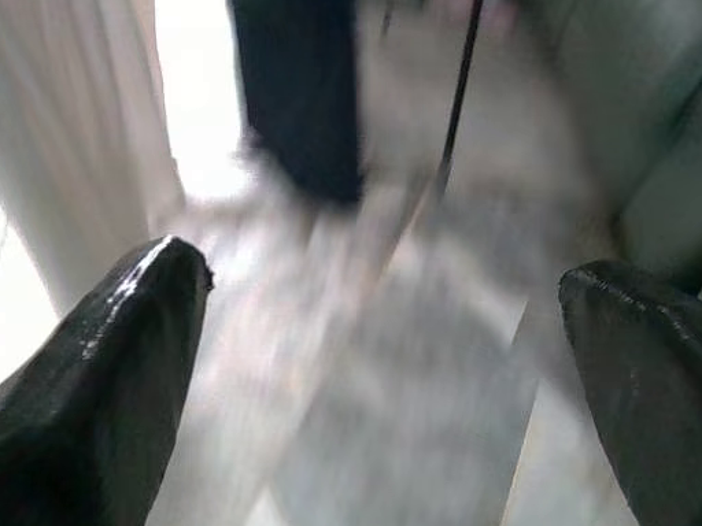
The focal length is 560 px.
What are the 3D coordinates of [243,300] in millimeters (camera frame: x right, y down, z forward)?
(-180, 64, 921)

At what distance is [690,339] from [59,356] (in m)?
0.08

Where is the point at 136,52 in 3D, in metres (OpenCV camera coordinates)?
(-0.256, -0.251, 0.662)

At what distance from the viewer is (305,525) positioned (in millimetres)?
719

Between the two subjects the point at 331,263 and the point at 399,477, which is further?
the point at 331,263

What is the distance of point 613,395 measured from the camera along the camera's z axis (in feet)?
0.27

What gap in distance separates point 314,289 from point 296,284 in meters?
0.03

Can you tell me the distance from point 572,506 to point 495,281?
0.39 metres

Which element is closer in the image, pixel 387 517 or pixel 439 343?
pixel 387 517

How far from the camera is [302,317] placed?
0.91m

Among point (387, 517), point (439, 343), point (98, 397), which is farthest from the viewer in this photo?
point (439, 343)

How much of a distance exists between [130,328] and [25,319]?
3.030 feet

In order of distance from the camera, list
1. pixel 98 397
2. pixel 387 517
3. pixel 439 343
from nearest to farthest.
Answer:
pixel 98 397 → pixel 387 517 → pixel 439 343

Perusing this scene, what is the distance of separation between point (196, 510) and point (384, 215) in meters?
0.61

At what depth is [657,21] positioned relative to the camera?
0.88 meters

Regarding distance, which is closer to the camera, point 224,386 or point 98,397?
point 98,397

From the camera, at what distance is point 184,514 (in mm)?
712

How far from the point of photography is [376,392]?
33.27 inches

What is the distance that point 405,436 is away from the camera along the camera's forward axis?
0.81 metres

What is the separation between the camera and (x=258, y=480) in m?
0.75

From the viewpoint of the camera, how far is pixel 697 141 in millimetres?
843

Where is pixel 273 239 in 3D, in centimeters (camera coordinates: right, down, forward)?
(-14.2, -4.3, 101.2)

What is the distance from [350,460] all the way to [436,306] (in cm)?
30.9
